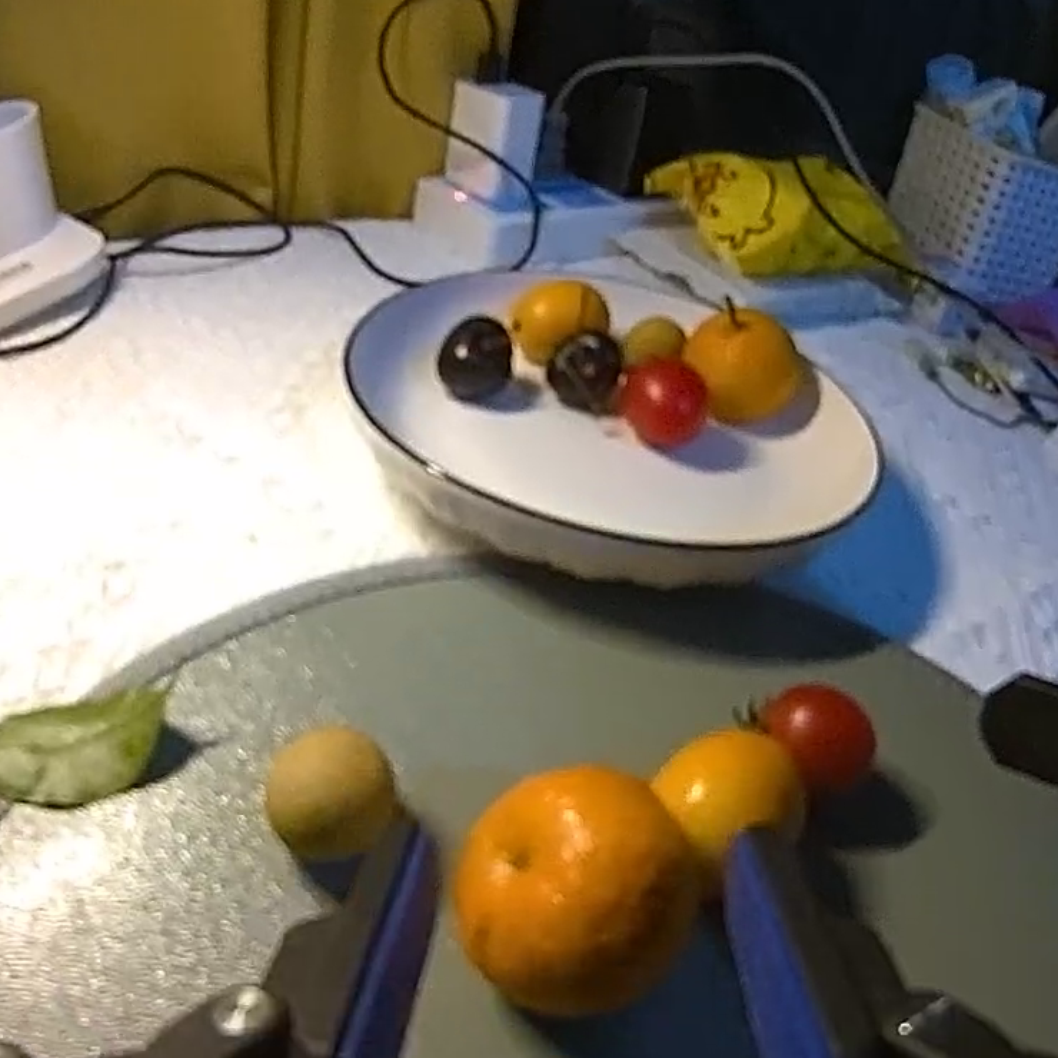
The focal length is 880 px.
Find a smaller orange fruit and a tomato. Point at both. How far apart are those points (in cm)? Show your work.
Smaller orange fruit: at (576, 879), depth ≈ 13.5 cm
Tomato: at (664, 402), depth ≈ 27.4 cm
Offset across the image ≈ 11.7 cm
Depth offset = 27.4 − 13.5 = 13.9 cm
Total distance = √(offset across the image² + depth offset²) = √(11.7² + 13.9²) = 18.2 cm
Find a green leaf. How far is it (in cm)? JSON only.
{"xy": [83, 749], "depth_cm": 16.8}
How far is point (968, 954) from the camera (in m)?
0.179
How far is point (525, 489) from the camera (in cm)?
26.0
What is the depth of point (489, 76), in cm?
37.0
